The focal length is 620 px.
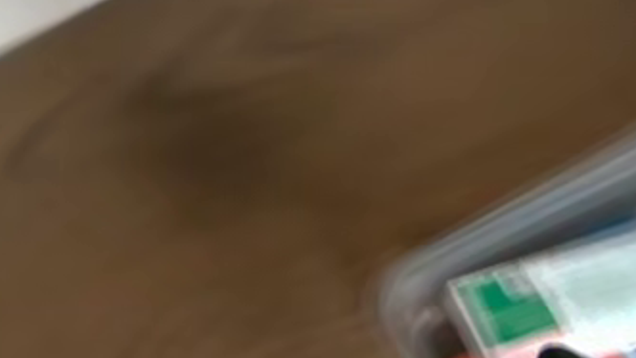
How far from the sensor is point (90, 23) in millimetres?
471

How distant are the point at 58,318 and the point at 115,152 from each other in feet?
0.397

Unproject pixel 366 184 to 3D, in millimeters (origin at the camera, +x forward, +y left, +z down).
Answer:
(412, -30, 3)

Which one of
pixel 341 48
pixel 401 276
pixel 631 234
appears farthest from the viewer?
pixel 341 48

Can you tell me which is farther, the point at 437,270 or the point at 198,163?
the point at 198,163

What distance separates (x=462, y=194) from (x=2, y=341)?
12.20 inches

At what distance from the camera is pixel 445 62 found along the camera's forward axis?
0.442 metres

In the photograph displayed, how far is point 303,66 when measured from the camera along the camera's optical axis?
1.466 feet

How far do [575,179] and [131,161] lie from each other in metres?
0.286

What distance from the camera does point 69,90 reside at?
1.475ft

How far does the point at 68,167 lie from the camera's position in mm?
427

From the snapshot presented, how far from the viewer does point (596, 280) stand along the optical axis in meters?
0.320

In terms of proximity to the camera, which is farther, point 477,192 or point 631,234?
point 477,192

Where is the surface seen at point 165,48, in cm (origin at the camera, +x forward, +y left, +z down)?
(45.9, 11.6, -9.9)

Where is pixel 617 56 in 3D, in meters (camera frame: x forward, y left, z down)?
(0.437, -0.192, -0.081)

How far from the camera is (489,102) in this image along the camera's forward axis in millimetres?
429

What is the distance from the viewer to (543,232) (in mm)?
390

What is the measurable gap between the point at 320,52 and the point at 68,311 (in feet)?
0.817

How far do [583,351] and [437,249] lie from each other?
0.099 m

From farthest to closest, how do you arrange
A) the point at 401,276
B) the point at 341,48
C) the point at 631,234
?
the point at 341,48 → the point at 401,276 → the point at 631,234

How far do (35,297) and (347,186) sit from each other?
0.219 metres

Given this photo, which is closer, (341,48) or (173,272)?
(173,272)

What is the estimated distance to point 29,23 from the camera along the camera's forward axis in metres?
0.448
